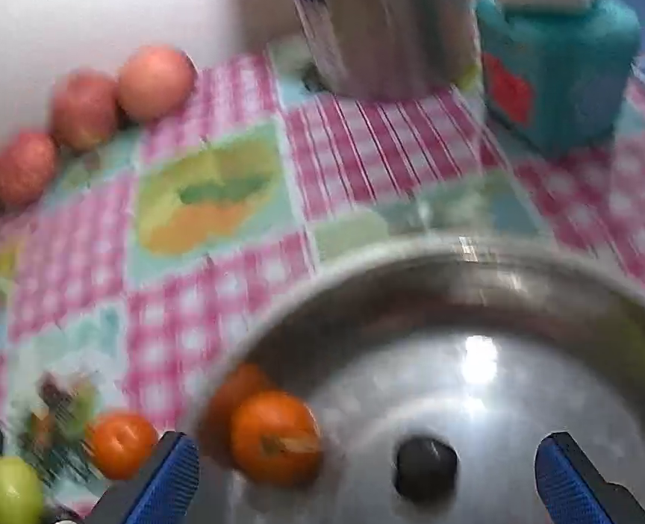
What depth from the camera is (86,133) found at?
1.218ft

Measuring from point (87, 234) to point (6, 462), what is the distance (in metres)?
0.179

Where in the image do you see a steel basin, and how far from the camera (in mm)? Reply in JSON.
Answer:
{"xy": [524, 283], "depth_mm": 180}

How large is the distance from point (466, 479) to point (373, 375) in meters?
0.062

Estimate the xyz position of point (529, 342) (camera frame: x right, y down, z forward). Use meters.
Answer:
(0.090, 0.034, 0.183)

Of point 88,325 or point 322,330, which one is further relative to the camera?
point 88,325

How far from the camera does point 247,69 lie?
393 millimetres

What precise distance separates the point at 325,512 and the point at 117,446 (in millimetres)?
99

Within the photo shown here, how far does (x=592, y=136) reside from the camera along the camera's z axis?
0.238 meters

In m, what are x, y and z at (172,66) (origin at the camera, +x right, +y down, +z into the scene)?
(-0.129, -0.168, 0.352)

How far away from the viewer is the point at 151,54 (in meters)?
0.349

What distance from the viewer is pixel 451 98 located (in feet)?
0.969

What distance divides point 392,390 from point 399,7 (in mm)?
226

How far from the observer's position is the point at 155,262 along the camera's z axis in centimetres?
27.8

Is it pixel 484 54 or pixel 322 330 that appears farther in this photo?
pixel 484 54

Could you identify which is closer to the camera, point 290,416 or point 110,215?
point 290,416

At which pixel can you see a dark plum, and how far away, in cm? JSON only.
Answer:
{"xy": [425, 469], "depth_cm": 15.2}

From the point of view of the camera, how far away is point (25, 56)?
354mm

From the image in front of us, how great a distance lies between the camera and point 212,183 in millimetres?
304
